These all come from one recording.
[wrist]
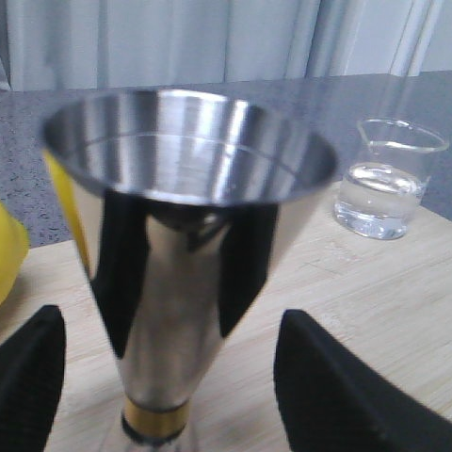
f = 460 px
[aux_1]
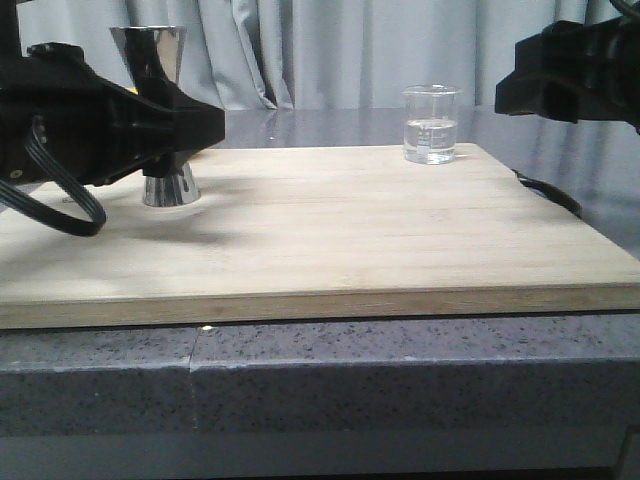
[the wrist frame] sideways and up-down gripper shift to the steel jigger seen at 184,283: 0.00 m to the right, then 0.04 m up
